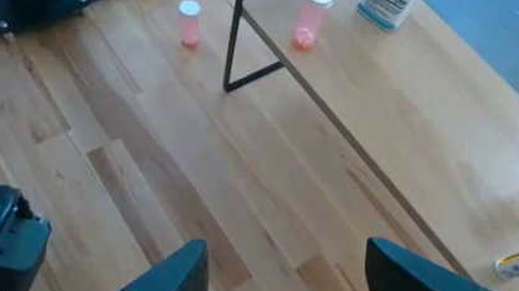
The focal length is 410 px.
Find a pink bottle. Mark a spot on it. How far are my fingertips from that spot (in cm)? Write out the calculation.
Where the fingertips would meet: pixel (294, 255), depth ≈ 10.9 cm
Pink bottle: pixel (189, 6), depth ≈ 52.7 cm
Ahead = object depth - fingertip depth = 52.7 - 10.9 = 41.8 cm
Right of the fingertips ≈ -9.6 cm
Down from the fingertips ≈ -25.2 cm
Straight-line distance = sqrt(ahead^2 + right^2 + down^2) = sqrt(41.8^2 + (-9.6)^2 + (-25.2)^2) = 49.7 cm
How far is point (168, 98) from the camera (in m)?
0.533
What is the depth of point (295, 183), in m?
0.510
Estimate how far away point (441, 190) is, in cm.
36.0
